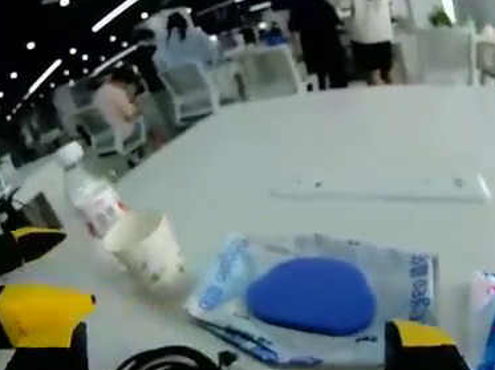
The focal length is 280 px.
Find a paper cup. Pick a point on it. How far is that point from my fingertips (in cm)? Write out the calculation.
Where the fingertips would meet: at (256, 319), depth ≈ 12.8 cm
Paper cup: at (146, 242), depth ≈ 24.1 cm
Forward = object depth - fingertip depth = 24.1 - 12.8 = 11.3 cm
Right of the fingertips ≈ -8.9 cm
Down from the fingertips ≈ -2.2 cm
Straight-line distance = √(forward² + right² + down²) = √(11.3² + (-8.9)² + (-2.2)²) = 14.6 cm
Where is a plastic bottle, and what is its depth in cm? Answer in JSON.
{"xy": [93, 196], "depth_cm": 28.8}
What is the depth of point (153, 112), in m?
2.943
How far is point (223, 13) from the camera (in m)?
2.721
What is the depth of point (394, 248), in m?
0.237
